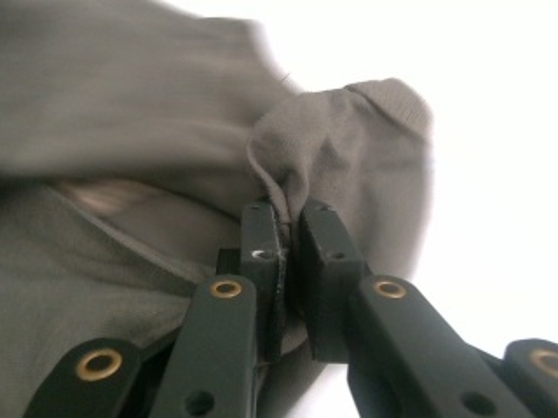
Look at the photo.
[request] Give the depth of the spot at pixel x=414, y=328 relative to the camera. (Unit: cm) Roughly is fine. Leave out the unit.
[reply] 6
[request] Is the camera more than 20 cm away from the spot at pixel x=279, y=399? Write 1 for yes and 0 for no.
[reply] 0
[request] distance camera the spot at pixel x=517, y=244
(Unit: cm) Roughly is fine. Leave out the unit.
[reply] 15
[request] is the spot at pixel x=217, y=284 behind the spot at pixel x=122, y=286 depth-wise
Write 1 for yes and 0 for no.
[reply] 0
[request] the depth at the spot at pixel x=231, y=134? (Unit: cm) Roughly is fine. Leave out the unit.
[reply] 16
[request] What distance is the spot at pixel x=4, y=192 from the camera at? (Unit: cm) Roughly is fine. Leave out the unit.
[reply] 14
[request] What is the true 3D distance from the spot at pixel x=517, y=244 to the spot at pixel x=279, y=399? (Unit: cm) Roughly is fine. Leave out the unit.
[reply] 11
